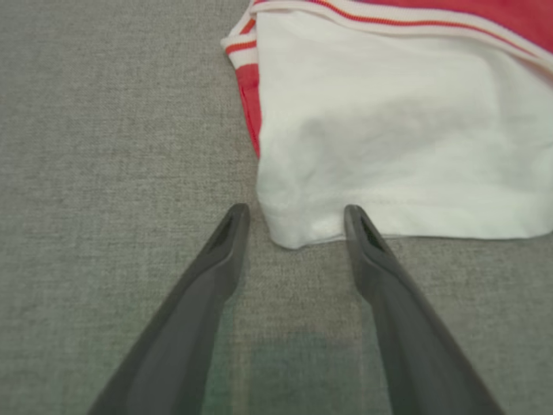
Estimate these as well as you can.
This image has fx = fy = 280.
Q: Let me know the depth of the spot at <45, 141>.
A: ~11.3cm
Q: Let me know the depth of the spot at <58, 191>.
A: ~10.5cm
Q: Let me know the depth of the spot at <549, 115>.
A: ~9.9cm
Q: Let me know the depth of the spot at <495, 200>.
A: ~10.2cm
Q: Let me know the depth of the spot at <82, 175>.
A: ~10.7cm
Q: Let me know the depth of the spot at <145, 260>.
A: ~9.7cm
